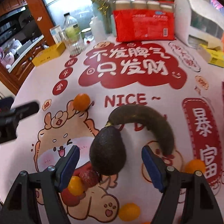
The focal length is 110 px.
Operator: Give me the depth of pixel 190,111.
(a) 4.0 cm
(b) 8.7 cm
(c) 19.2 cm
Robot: (c)
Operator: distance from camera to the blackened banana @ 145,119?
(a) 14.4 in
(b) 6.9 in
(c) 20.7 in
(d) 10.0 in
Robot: (b)
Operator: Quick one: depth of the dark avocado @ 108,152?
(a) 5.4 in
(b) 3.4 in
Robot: (a)
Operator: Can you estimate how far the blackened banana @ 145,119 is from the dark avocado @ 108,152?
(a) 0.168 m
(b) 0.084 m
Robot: (b)
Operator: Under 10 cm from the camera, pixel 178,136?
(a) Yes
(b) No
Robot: (b)
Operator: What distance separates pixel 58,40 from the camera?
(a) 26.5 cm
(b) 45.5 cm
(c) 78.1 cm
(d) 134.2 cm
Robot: (b)
